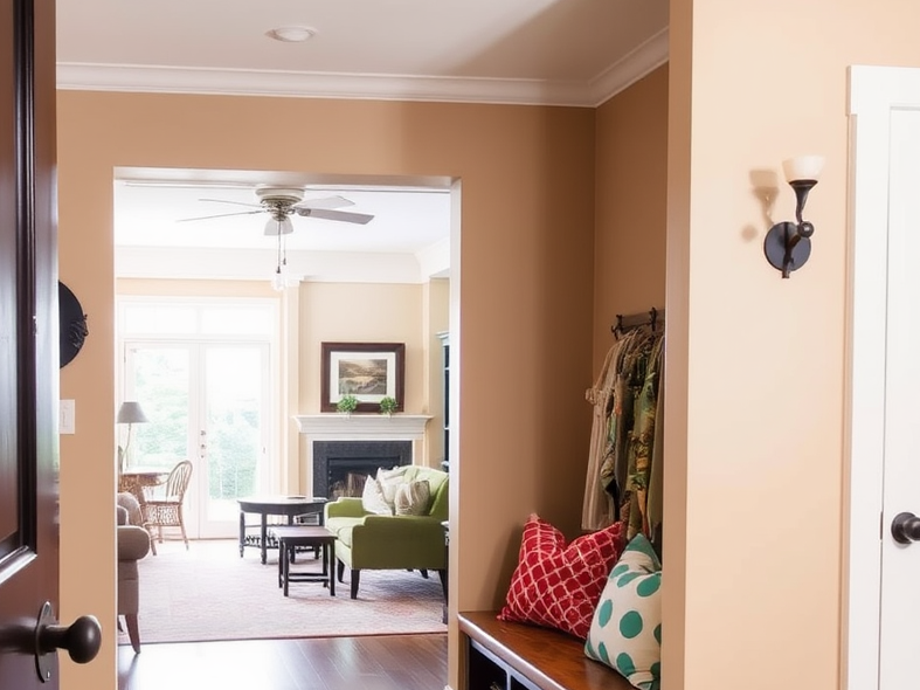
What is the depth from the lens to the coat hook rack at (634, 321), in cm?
420.7
